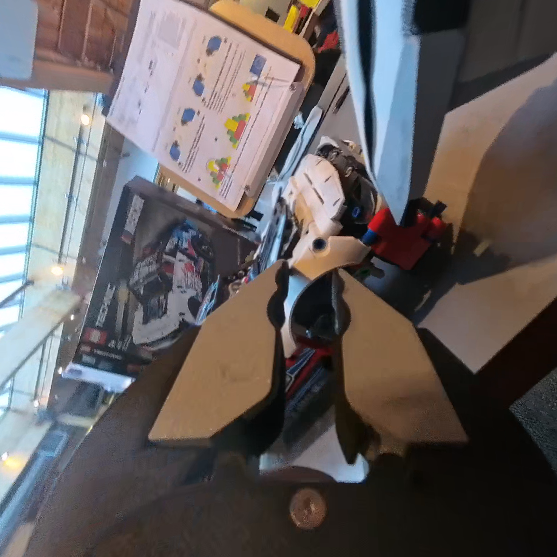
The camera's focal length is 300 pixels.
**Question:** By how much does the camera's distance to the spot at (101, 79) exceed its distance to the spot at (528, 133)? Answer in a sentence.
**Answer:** The depth offset of the spot at (101, 79) relative to the spot at (528, 133) is 4.875 metres.

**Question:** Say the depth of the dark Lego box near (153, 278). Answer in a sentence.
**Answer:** From the viewpoint of this photo, the dark Lego box near (153, 278) is 0.643 metres away.

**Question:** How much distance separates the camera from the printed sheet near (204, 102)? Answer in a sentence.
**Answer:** In this image, the depth of the printed sheet near (204, 102) is roughly 0.636 metres.

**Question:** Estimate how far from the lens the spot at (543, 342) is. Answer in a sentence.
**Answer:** The spot at (543, 342) is at a depth of 0.101 metres.

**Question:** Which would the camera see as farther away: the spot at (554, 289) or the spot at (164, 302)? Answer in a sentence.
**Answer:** Checking the spot at (554, 289) against the spot at (164, 302), the farther from the camera turns out to be the spot at (164, 302).

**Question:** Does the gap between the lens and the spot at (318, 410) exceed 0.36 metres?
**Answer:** No.

